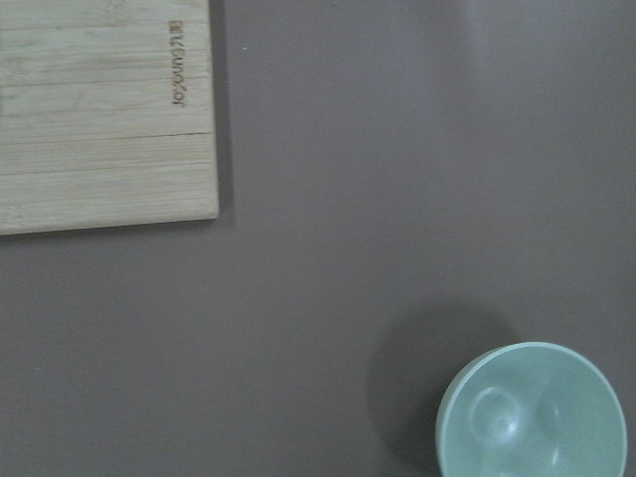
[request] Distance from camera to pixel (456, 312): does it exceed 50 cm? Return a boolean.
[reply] false
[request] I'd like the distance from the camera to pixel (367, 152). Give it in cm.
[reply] 37.9 cm
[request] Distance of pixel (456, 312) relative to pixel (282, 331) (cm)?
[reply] 14.1 cm
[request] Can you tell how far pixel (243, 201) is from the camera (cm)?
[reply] 36.6 cm
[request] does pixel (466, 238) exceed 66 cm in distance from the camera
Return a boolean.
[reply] false
